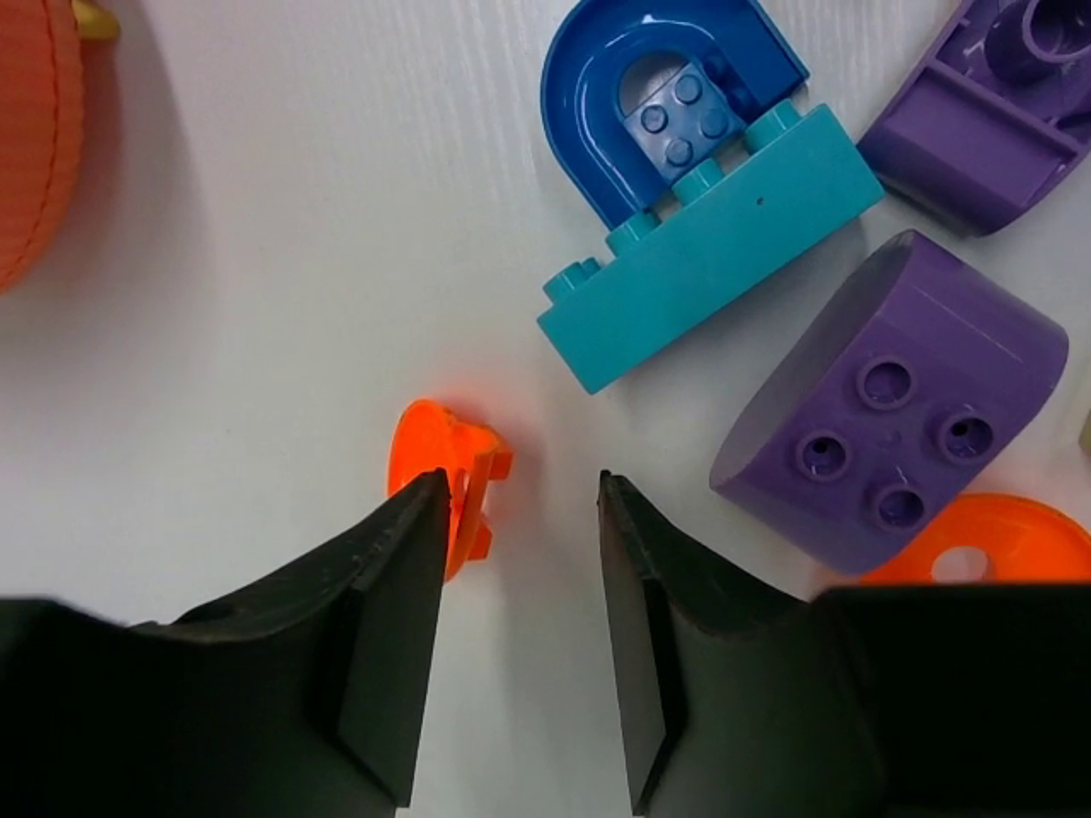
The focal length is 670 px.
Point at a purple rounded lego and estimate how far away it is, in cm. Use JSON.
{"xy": [917, 374], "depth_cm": 11.0}
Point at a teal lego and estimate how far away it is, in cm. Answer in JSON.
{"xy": [805, 183], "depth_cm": 11.3}
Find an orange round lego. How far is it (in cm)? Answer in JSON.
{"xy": [991, 537], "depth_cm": 14.3}
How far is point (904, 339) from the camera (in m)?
0.110
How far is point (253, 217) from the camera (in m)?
0.176
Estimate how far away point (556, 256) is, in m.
0.159
